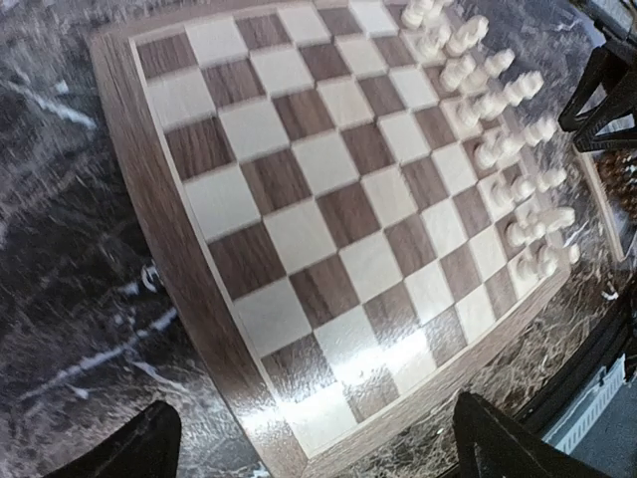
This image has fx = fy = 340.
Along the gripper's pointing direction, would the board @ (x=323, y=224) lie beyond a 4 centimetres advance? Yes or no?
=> yes
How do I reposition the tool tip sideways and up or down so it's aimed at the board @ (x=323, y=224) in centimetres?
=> right: 0.4 centimetres, up: 2.3 centimetres
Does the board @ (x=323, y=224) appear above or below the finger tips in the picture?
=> above
